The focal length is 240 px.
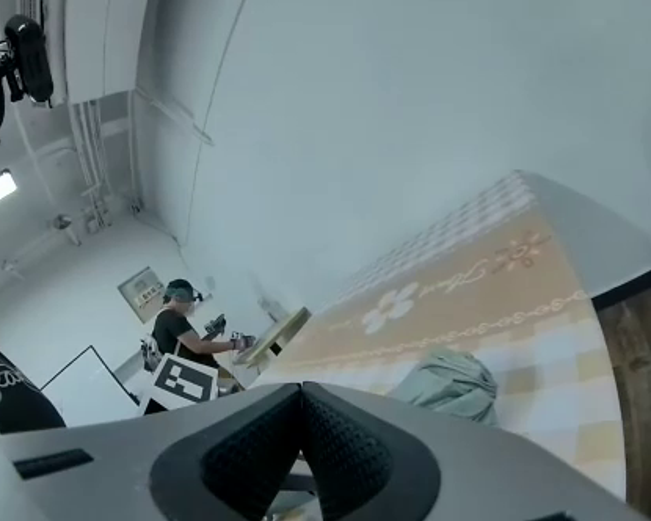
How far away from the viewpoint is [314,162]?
1.133 m

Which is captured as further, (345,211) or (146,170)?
(146,170)

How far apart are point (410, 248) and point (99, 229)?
344.5 centimetres

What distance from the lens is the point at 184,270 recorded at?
2.706m

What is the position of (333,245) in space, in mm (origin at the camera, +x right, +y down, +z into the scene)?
(45, -86, 1356)

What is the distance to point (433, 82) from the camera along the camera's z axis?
69.1 cm

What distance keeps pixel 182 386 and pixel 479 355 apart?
33.3cm

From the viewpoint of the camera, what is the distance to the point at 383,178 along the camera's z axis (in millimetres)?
991

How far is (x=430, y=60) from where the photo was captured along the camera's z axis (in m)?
0.655

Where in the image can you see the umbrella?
[447,383]

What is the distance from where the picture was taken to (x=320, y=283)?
159.1 cm

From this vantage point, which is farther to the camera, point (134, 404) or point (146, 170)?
point (146, 170)

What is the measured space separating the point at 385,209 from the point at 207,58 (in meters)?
1.384

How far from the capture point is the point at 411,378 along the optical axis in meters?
0.223

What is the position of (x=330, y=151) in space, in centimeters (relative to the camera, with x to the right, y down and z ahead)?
(2.7, -50.8, 105.3)

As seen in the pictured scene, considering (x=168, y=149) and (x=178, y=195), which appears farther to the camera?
(x=178, y=195)

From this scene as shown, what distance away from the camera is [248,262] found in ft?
6.458

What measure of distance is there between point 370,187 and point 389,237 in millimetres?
256
